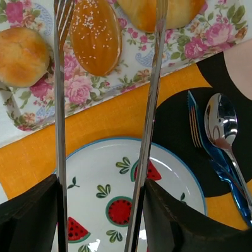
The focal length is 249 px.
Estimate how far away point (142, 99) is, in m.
0.30
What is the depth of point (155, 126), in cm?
29.9
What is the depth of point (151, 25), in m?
0.27
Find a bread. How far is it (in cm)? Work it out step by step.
Position in the image: (95, 35)
Opposite edges: (70, 38), (121, 38)
Apparent size = 121 − 70 = 51 px
Real size ≈ 5.4 cm
Distance = focal length × real size / apparent size = 249 × 5.4 / 51 = 26.4 cm
